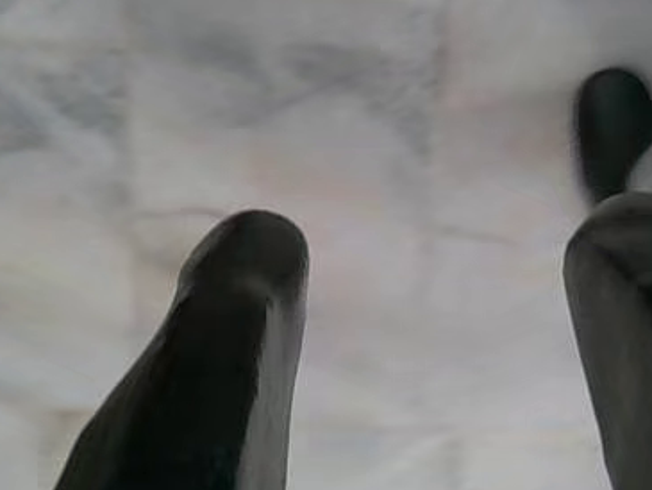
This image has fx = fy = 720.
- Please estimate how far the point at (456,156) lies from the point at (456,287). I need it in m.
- about 0.117 meters
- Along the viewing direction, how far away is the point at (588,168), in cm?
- about 56.4 centimeters
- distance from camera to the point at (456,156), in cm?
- about 60.9 centimeters
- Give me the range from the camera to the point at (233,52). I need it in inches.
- about 24.8 inches
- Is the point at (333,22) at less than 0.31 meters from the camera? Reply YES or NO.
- NO
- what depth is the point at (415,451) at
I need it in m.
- about 0.693 meters
